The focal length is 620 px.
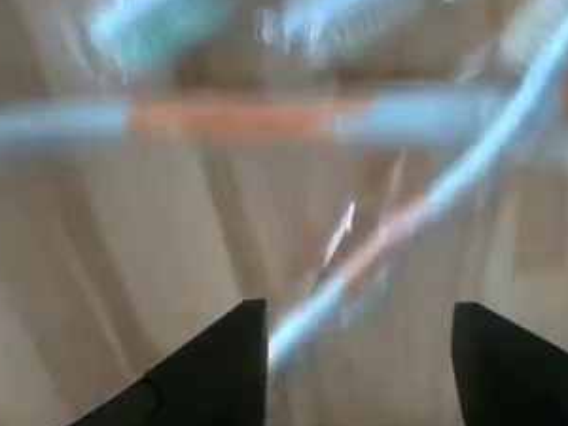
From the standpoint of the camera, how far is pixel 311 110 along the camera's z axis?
16.1cm

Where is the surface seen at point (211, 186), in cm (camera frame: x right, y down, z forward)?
(-2.0, -0.7, 17.1)

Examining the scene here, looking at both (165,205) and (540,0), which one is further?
(165,205)

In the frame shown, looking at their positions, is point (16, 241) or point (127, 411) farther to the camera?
point (16, 241)

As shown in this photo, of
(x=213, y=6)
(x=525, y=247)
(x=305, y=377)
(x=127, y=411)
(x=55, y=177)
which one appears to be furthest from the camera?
(x=305, y=377)

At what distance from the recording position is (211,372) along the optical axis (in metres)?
0.08

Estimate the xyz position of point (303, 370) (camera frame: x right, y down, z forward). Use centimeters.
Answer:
(0.7, 5.4, 20.9)

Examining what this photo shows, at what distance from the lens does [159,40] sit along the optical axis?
0.491 ft

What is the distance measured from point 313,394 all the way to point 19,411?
10.1cm

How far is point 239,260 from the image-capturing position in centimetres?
18.4

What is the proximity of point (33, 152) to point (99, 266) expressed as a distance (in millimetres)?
39

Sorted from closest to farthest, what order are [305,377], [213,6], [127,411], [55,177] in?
[127,411]
[213,6]
[55,177]
[305,377]

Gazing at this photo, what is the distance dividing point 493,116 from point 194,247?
0.302ft

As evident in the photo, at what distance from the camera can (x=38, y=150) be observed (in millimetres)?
163

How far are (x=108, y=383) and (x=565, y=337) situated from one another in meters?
0.16

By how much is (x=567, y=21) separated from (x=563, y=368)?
0.11 m

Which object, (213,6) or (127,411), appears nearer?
(127,411)

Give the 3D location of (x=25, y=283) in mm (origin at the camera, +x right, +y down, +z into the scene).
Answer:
(-77, 21, 184)

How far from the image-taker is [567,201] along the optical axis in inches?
7.09

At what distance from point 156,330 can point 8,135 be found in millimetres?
74

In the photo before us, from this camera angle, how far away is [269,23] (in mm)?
149

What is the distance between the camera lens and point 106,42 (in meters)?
0.15

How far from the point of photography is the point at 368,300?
0.640 feet
